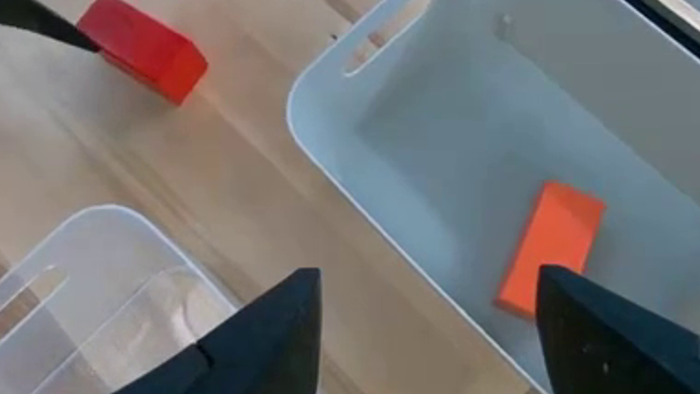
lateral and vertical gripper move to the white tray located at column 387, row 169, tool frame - Left 0.3 inches, down 1.8 inches
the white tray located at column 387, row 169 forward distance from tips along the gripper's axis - 7.9 inches
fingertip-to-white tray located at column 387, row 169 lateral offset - Left 0.3 inches
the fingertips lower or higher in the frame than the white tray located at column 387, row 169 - Lower
